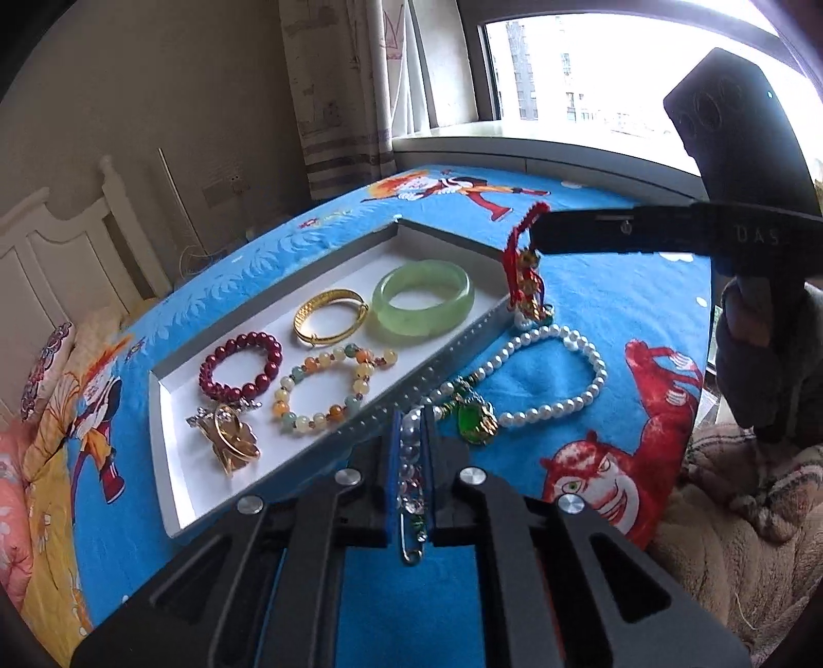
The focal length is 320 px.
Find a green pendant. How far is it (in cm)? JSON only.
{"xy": [476, 418], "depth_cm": 16.4}
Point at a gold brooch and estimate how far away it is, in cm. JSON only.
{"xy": [241, 439], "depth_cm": 17.0}
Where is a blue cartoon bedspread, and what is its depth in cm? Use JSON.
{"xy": [641, 307], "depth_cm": 20.9}
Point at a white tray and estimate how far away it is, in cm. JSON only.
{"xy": [193, 485], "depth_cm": 15.7}
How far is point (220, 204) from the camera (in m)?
0.941
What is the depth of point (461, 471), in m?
0.080
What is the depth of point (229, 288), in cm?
36.2
